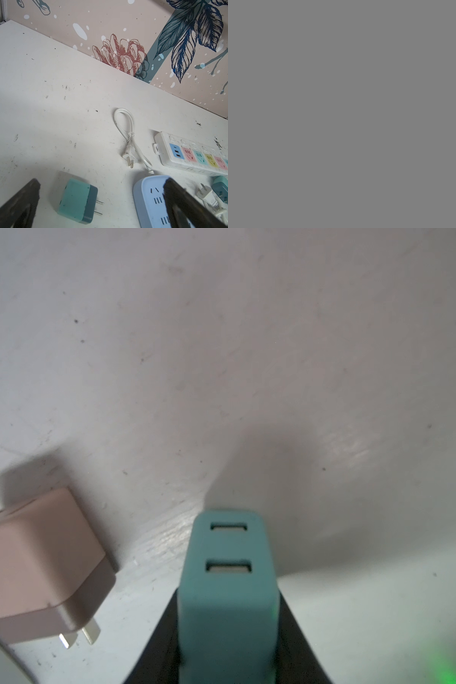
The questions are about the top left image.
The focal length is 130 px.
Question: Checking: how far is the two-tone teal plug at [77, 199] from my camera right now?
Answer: 17.0 cm.

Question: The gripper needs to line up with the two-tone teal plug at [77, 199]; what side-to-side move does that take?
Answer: Left by 3.0 cm.

